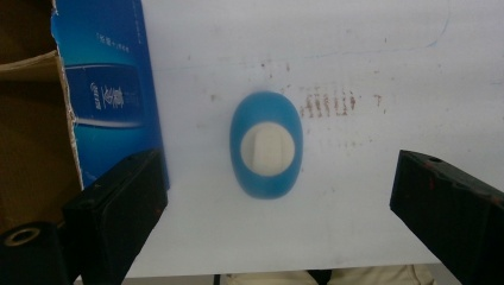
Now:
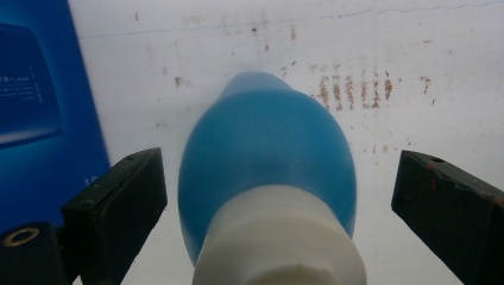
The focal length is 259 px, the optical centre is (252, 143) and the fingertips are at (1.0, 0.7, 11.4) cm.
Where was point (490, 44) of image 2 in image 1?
[418, 74]
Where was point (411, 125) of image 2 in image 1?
[371, 127]
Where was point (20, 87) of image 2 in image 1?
[131, 98]
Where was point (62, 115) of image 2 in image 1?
[145, 117]
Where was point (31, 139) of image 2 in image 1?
[128, 127]
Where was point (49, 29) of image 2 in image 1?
[141, 66]
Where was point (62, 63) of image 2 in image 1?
[146, 86]
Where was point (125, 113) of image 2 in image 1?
[177, 118]
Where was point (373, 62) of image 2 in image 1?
[341, 85]
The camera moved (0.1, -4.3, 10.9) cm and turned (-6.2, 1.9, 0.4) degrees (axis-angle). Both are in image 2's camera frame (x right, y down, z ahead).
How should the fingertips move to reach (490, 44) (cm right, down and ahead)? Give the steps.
Match in image 1: (418, 74)
Lens distortion: small
Without the rotation = (418, 74) rotated by (6.2, -1.9, -0.4) degrees = (411, 44)
Disparity in x = 411 − 490 = -79 px
Pixels from centre = 411 − 252 = 159 px
Depth = (focal length × move right − pixels from centre × move ahead) ÷ disparity = (259 × 0.1 − 159 × 10.9) ÷ (-79) = (25.9 − 1733.1) ÷ (-79) = -1707.2 ÷ (-79) = 21.6 cm
Right of the camera ≈ 20.0 cm
Down from the camera ≈ -8.3 cm
From the fingertips = (right, down, depth) − fingertips = (20.0, -8.3, 21.6) − (1.0, 0.7, 11.4) = (19.0, -9.0, 10.2) cm
Would closing now pinch that exact spot? no
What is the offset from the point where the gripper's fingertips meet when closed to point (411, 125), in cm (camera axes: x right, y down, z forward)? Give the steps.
Match in image 1: (371, 127)
Lens distortion: small
Without the rotation = (371, 127) rotated by (6.2, -1.9, -0.4) degrees = (362, 98)
Disparity in x = 362 − 411 = -49 px
Pixels from centre = 362 − 252 = 110 px
Depth = (focal length × move right − pixels from centre × move ahead) ÷ disparity = (259 × 0.1 − 110 × 10.9) ÷ (-49) = (25.9 − 1199) ÷ (-49) = -1173.1 ÷ (-49) = 23.9 cm
Right of the camera ≈ 14.9 cm
Down from the camera ≈ -1.7 cm
From the fingertips = (right, down, depth) − fingertips = (14.9, -1.7, 23.9) − (1.0, 0.7, 11.4) = (13.9, -2.4, 12.5) cm
Would closing now pinch that exact spot? no
